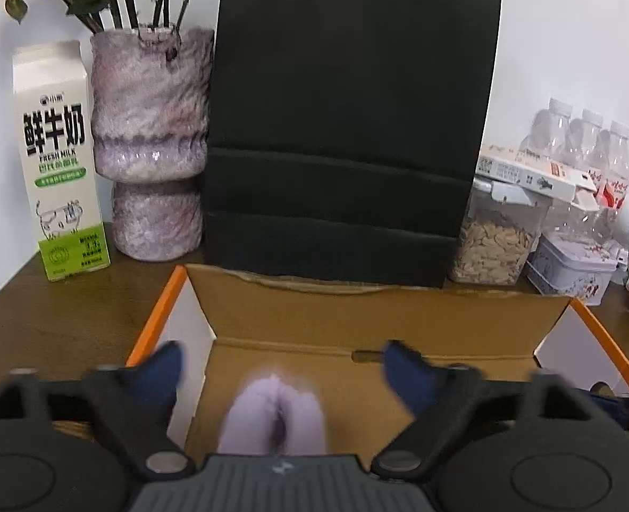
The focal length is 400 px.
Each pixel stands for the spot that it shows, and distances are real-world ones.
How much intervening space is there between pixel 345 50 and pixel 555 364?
12.81 inches

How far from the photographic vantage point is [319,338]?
0.995ft

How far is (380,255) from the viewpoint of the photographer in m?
0.394

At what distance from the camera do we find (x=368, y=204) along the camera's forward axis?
37.3cm

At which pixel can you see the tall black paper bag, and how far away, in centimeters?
(350,129), 34.1 centimeters

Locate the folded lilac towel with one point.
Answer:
(276, 421)

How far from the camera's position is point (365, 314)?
292 millimetres

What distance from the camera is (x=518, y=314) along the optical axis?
0.972ft

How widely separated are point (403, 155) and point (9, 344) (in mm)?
387

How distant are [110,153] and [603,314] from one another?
1.918 ft

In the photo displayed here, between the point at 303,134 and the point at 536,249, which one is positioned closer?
the point at 303,134

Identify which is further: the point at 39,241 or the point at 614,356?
the point at 39,241

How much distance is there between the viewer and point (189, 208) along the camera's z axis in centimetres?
39.8

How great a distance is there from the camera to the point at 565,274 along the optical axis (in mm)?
393

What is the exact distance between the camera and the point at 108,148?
12.78 inches

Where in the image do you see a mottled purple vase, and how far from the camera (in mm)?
(153, 150), 330 mm

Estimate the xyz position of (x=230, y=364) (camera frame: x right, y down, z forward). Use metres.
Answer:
(-0.062, 0.081, 0.284)

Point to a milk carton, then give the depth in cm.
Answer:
[60,160], 29.9 cm

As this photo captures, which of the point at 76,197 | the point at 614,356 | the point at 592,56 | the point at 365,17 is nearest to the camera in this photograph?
the point at 614,356

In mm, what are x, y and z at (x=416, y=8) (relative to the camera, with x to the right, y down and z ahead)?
(92, -211, 286)

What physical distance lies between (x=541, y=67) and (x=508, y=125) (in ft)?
0.308
